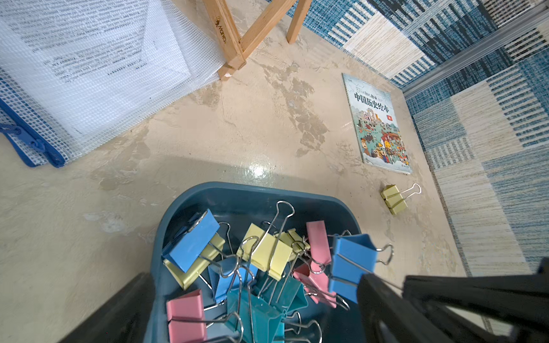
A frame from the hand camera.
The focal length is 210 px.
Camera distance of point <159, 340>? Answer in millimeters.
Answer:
Looks like 176 millimeters.
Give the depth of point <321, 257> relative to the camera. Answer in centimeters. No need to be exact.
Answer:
About 28 centimeters.
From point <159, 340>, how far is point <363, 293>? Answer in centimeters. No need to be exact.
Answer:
Straight line: 17 centimeters.
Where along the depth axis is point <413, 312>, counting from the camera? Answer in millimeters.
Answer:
It's 77 millimeters away.
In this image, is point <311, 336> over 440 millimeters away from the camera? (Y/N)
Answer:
N
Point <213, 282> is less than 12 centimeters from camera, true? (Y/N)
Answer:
N
